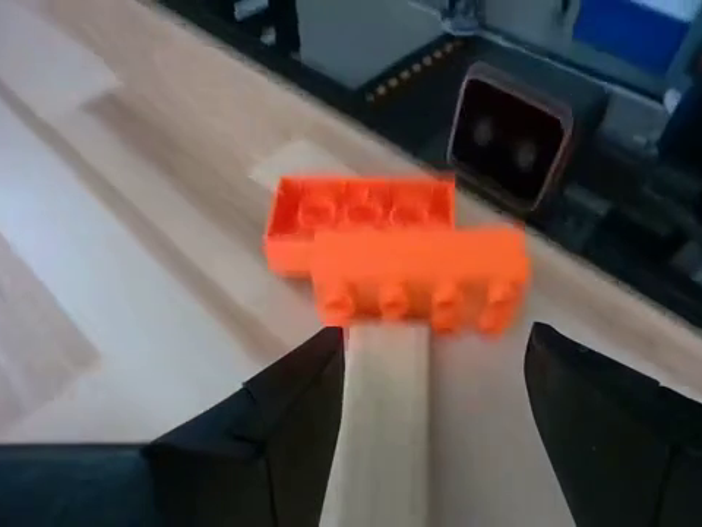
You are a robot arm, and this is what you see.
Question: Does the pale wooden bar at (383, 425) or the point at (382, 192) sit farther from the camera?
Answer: the point at (382, 192)

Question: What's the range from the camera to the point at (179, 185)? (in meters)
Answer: approx. 0.215 m

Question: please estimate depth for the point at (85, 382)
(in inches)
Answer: approx. 6.3 in

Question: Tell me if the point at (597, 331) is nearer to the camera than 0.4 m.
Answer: yes

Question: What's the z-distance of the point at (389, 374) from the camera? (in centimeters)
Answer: approx. 15.0 cm

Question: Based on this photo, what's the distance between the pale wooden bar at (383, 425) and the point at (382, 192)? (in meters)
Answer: approx. 0.081 m

